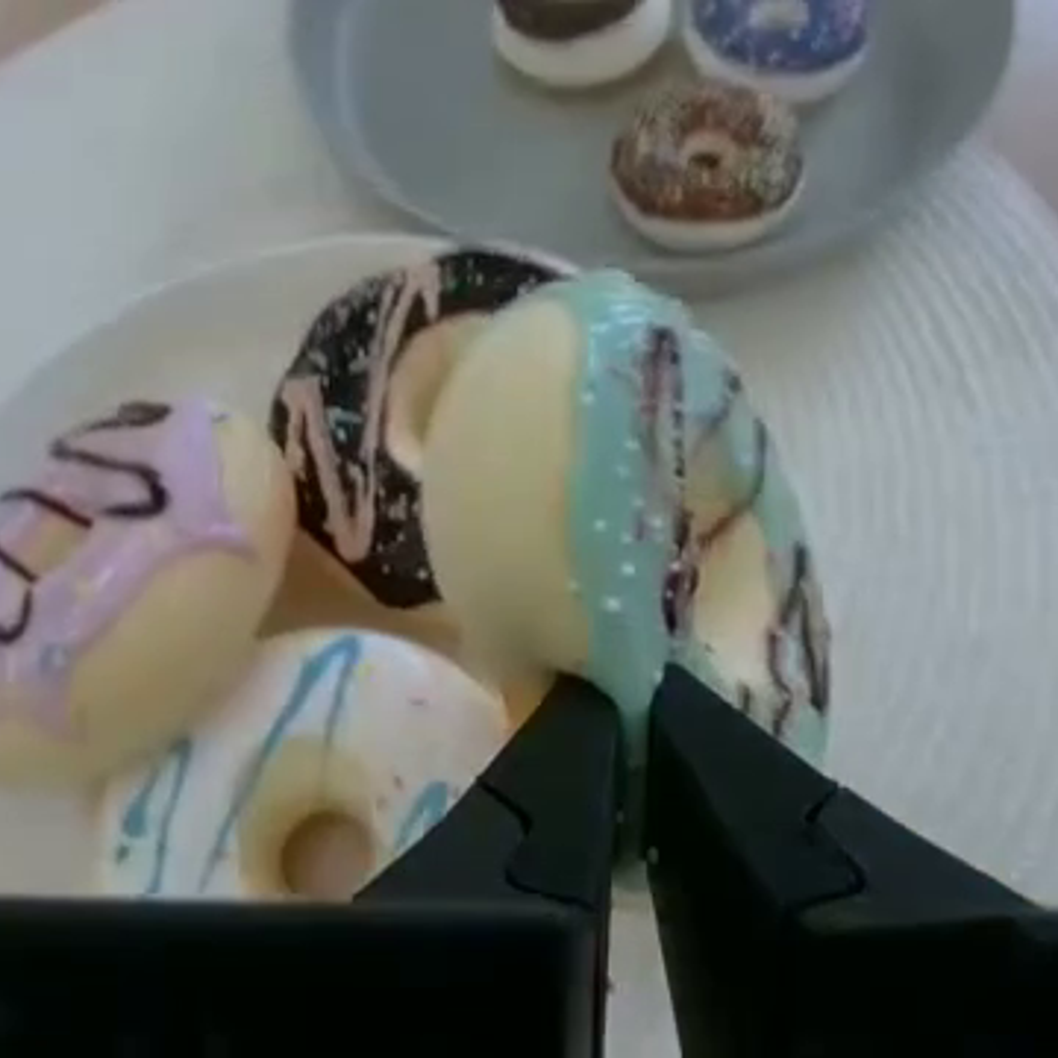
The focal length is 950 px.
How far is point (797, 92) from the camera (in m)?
0.250
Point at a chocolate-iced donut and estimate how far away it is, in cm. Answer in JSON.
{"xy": [706, 148], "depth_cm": 23.7}
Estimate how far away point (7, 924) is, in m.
0.035
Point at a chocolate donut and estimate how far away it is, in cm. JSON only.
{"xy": [333, 409], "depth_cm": 19.1}
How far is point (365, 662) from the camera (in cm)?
17.2
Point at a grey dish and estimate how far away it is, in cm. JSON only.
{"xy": [477, 148], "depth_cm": 26.1}
